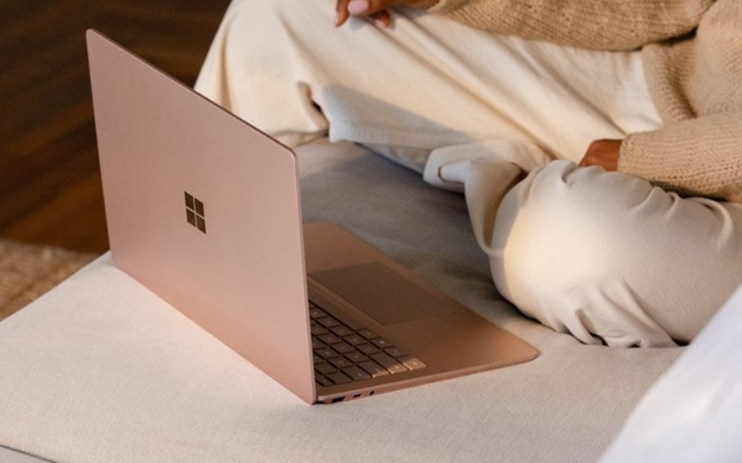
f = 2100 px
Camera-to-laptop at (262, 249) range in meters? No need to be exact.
1.7m
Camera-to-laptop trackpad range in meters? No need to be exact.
1.9m
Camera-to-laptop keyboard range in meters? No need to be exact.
1.8m
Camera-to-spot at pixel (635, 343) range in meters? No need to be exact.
1.8m
